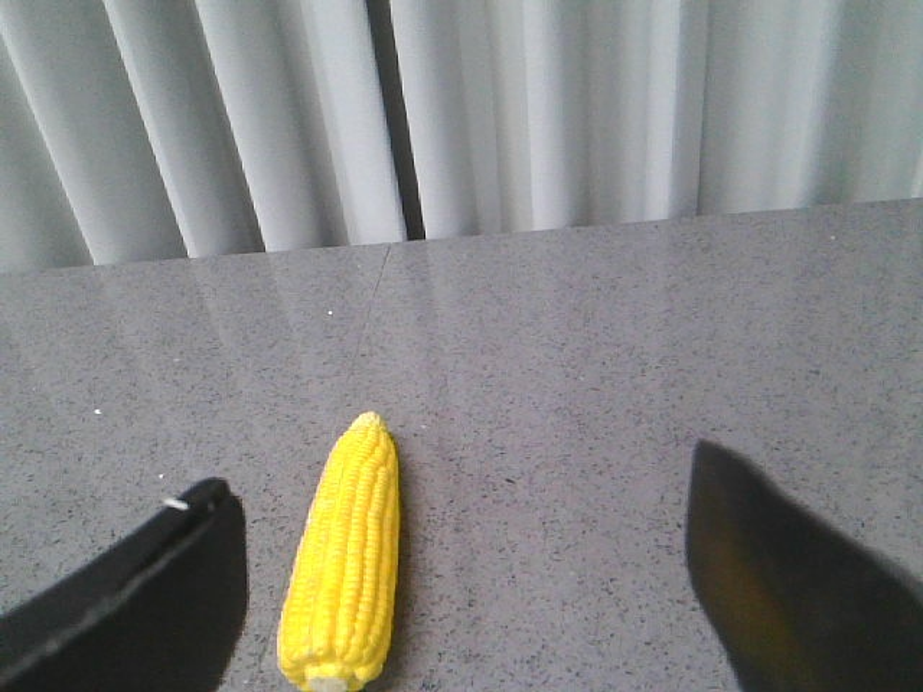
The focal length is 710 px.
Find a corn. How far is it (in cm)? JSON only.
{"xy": [338, 611], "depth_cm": 31.7}
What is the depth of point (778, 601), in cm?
8.9
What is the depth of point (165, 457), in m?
0.491
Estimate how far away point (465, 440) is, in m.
0.472
